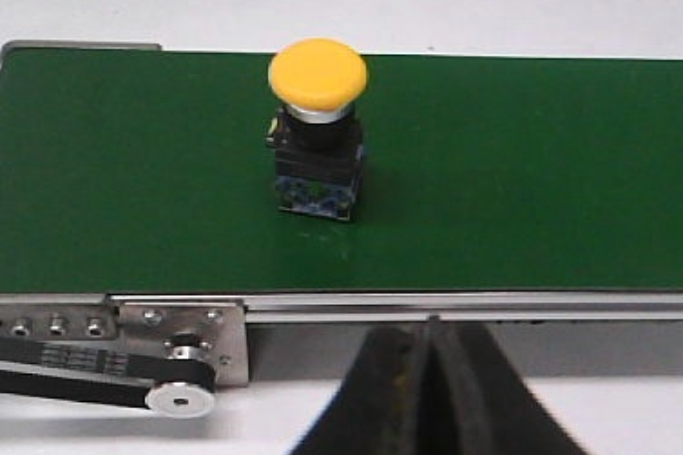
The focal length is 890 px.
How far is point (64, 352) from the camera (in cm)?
34.9
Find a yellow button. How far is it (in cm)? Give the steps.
Position in the image: (317, 73)
Endpoints: (269, 75), (366, 75)
Size in the image = 366 - 269 = 97 px
Physical size ~ 3.7 cm
Depth = focal length * physical size / size in the image = 890 * 3.7 / 97 = 33.9 cm
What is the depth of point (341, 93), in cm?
33.0
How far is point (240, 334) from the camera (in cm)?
37.3
